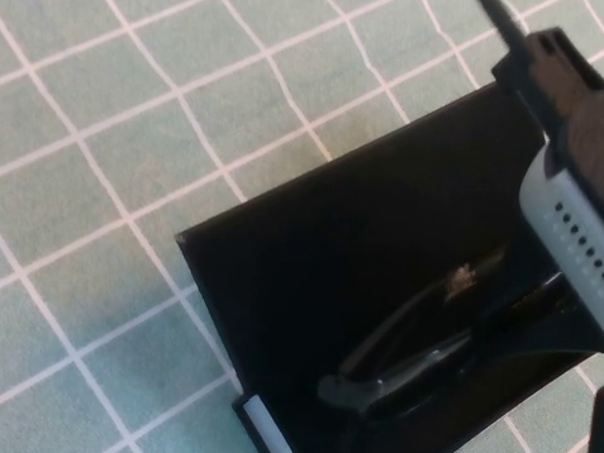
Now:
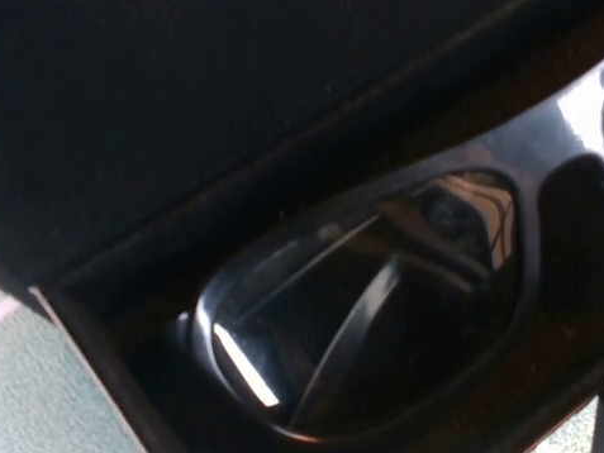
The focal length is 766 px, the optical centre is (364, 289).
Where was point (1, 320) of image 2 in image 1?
[206, 392]
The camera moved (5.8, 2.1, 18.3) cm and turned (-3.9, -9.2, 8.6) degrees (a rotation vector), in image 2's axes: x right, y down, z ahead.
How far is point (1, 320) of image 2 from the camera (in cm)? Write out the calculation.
Match in image 1: (206, 392)
Lens distortion: small
Without the rotation = (206, 392) rotated by (3.9, 9.2, -8.6) degrees = (344, 351)
Disparity in x = 344 − 1 = 343 px
Pixels from centre = 344 − 364 = -20 px
Depth = (focal length × move right − pixels from centre × move ahead) ÷ disparity = (766 × 5.8 − (-20) × 18.3) ÷ 343 = (4442.8 − (-366)) ÷ 343 = 4808.8 ÷ 343 = 14.0 cm
